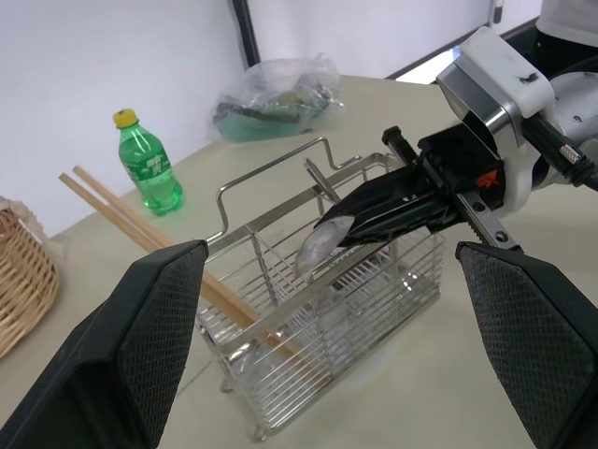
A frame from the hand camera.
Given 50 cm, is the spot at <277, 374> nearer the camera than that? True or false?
true
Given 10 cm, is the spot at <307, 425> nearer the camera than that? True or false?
false
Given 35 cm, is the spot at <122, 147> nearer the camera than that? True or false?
false
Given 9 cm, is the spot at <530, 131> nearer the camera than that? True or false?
false
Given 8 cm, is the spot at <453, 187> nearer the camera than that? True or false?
false
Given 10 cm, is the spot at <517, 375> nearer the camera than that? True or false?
true
